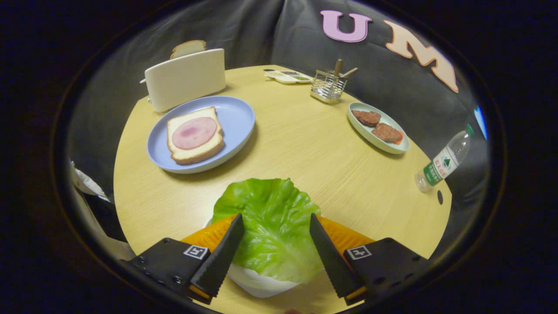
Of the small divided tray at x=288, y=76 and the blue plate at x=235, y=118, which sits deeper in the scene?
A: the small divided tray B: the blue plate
A: the small divided tray
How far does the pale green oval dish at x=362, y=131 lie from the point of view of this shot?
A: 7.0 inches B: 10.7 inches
B: 10.7 inches
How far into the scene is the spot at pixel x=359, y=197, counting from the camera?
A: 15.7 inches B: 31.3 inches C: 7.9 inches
C: 7.9 inches
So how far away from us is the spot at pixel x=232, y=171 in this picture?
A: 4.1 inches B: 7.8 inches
B: 7.8 inches
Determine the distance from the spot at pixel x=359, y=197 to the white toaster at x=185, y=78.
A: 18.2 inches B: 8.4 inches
A: 18.2 inches
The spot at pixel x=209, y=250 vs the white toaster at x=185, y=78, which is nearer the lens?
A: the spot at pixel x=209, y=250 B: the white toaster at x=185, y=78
A: the spot at pixel x=209, y=250
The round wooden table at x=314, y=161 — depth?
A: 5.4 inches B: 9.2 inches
B: 9.2 inches
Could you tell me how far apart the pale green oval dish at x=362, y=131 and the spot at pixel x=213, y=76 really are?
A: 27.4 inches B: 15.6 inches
B: 15.6 inches
